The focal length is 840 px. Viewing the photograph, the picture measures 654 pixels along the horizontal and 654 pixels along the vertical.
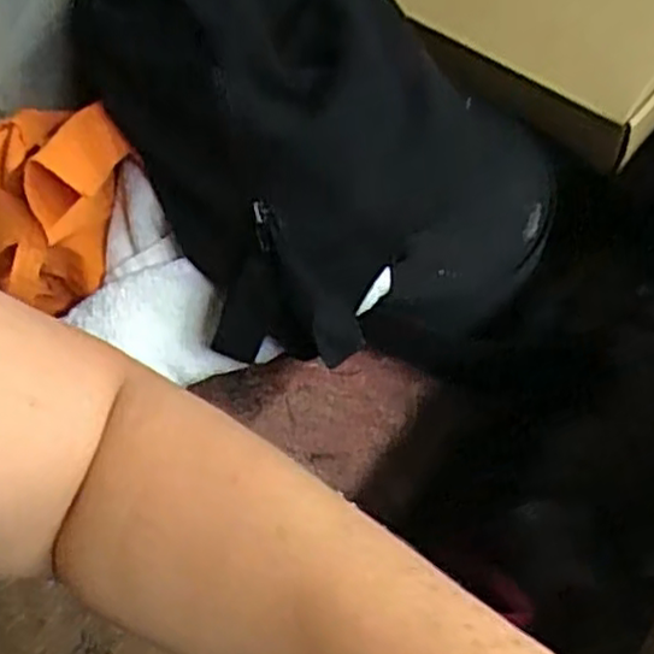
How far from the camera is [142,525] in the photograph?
0.850 ft

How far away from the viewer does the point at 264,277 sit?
49.4 cm

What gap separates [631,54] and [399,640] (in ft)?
2.542

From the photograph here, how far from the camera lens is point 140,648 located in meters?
0.513

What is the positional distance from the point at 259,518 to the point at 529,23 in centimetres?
69.8

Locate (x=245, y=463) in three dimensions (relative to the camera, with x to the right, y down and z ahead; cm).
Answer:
(-2.6, 4.4, 26.4)

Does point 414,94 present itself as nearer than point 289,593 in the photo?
No

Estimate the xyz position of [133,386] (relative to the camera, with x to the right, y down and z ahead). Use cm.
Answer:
(-6.9, 2.1, 29.5)

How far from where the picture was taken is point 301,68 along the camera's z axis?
1.626ft

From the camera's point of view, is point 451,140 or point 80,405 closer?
point 80,405

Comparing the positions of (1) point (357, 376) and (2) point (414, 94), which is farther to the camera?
(1) point (357, 376)

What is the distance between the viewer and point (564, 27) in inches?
32.73

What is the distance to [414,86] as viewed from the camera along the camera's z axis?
1.667ft

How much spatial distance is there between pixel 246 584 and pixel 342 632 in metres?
0.034

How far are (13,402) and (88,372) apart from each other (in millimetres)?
43

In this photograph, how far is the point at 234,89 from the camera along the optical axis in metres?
0.501

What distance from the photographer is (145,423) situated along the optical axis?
0.914 feet

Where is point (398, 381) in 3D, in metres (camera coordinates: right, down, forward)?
(0.049, 0.039, 0.587)

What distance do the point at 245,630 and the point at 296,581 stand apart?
24 mm

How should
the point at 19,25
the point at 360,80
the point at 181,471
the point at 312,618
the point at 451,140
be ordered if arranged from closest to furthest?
the point at 312,618
the point at 181,471
the point at 360,80
the point at 19,25
the point at 451,140

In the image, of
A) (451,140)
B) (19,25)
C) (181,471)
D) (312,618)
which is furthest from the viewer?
(451,140)

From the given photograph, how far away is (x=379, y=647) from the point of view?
0.709 ft

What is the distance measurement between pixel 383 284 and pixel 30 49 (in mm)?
277
